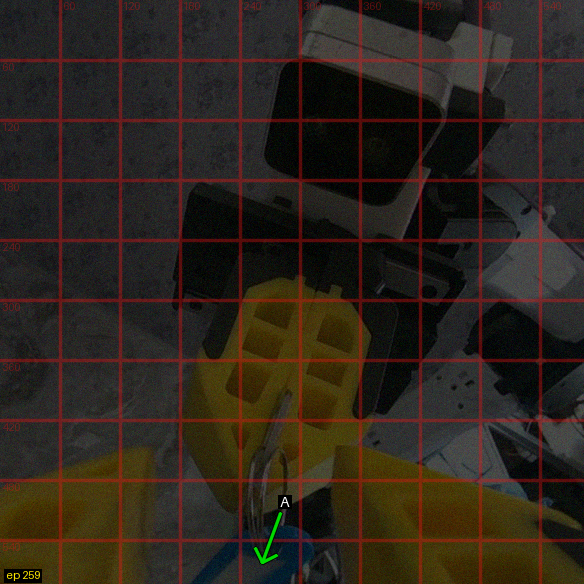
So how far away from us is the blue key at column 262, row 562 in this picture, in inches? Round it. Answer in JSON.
{"value_in": 4}
